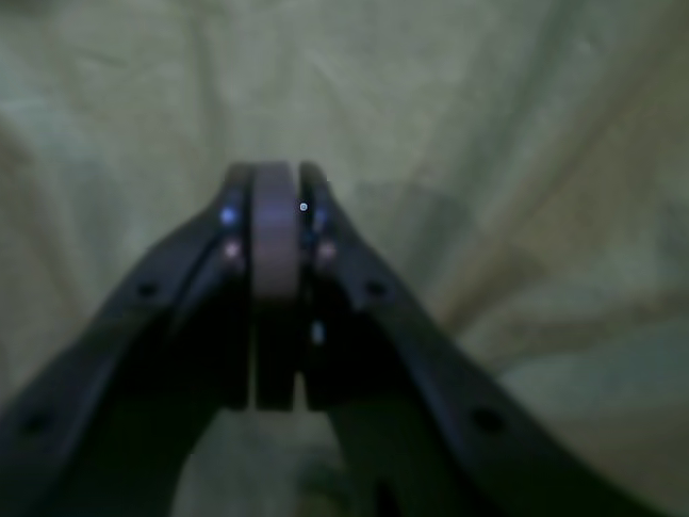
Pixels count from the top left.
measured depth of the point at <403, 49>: 14 cm.
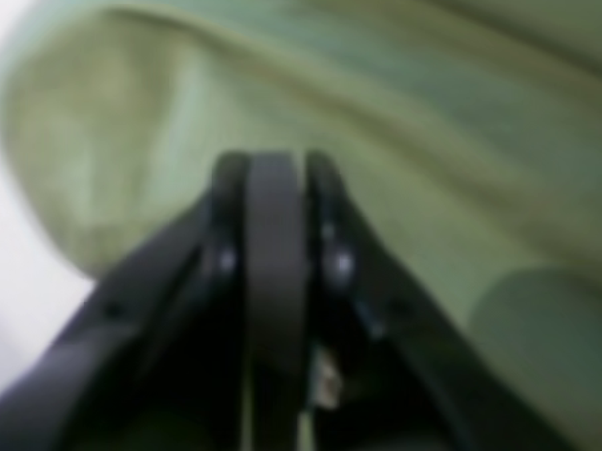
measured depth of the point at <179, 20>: 25 cm.
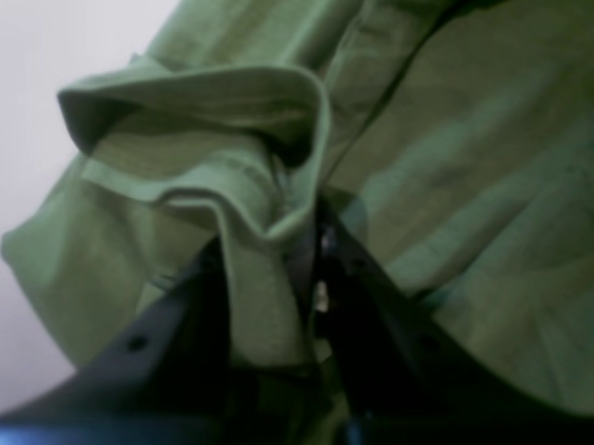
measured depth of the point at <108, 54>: 19 cm.
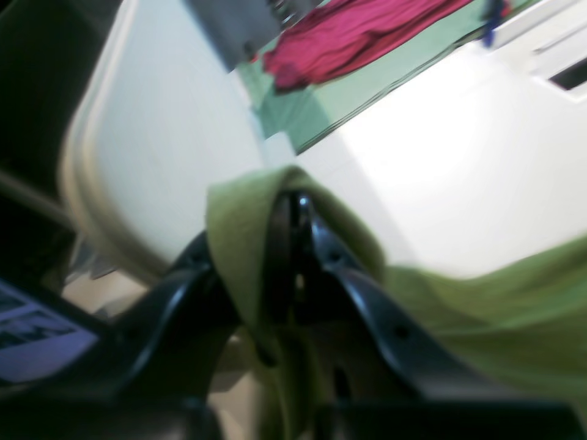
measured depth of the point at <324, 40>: 115 cm.
